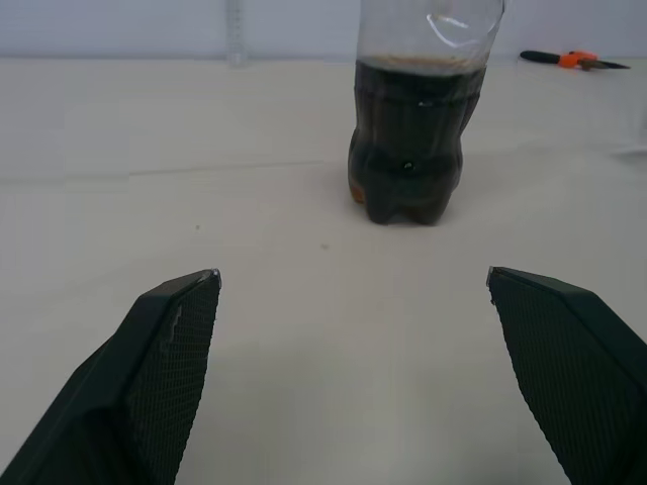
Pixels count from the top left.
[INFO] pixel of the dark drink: column 407, row 152
